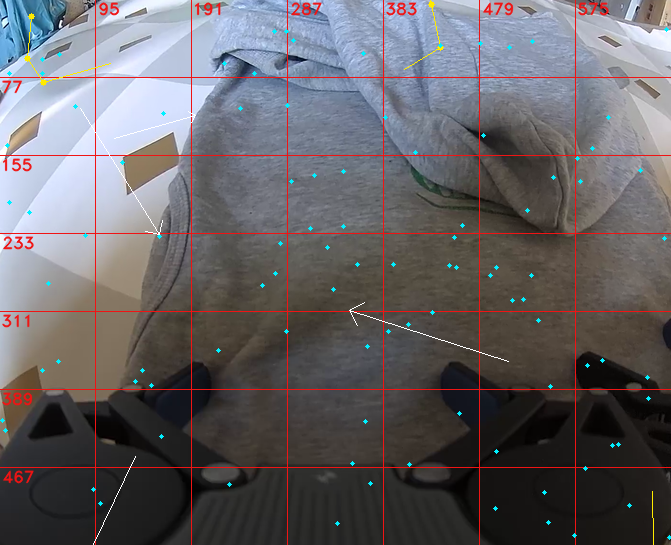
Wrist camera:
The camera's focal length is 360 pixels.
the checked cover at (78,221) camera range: 19.5cm.
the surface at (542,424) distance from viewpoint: 8.2cm.
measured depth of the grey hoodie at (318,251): 17.3cm.
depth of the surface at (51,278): 17.5cm.
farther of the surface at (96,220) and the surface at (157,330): The surface at (96,220).
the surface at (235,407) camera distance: 13.8cm.
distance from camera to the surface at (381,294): 16.2cm.
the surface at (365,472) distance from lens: 6.2cm.
